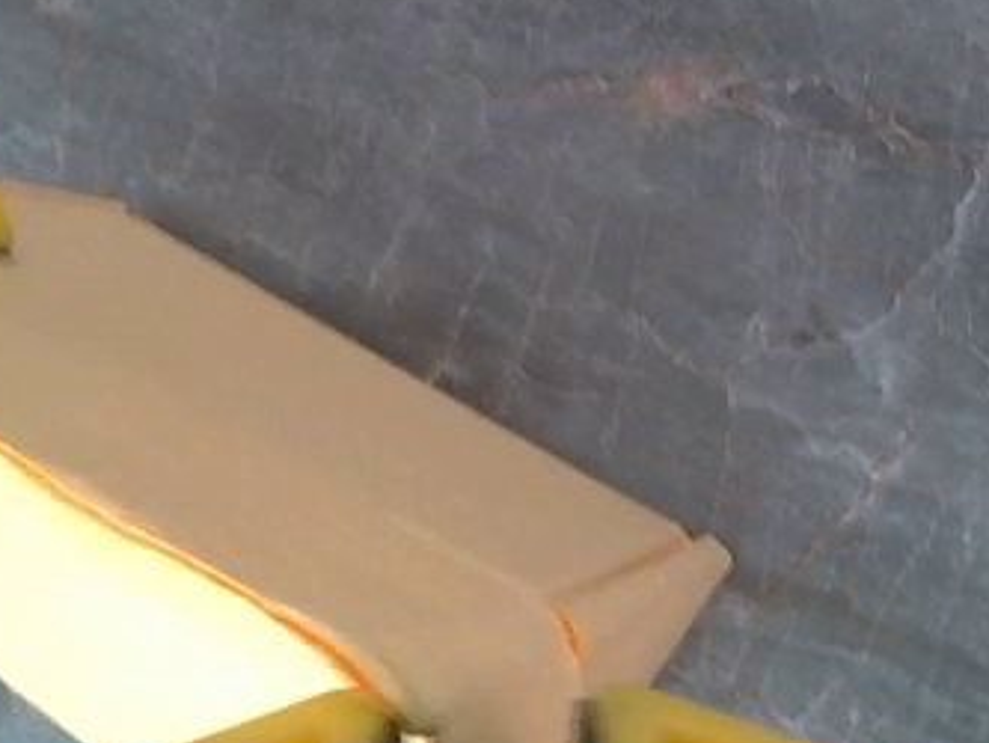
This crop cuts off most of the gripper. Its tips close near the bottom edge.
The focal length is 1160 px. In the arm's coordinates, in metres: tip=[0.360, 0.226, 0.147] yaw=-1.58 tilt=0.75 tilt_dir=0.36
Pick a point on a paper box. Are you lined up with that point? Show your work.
Paper box: pixel (126, 462)
Where the gripper would land if lowered straight down: (716, 653)
Gap right in the image ≈ -0.045 m
Gap up in the image ≈ 0.026 m
Image right, in the arm's axes = (cos(yaw), sin(yaw)) = (cos(-1.58), sin(-1.58)) = (-0.009, -1.000)
Image up, in the arm's axes = (-sin(yaw), cos(yaw)) = (1.000, -0.009)
Move = gap right × image right + gap up × image up = -0.045 × (-0.009, -1.000) + 0.026 × (1.000, -0.009) = (0.026, 0.045) m
Target = tip + move = (0.360, 0.226) + (0.026, 0.045) = (0.386, 0.271) m
Length of the move = √(0.026² + 0.045²) = 0.052 m
Lined up (within 0.02 m)? 0.052 ≥ 0.02, so no
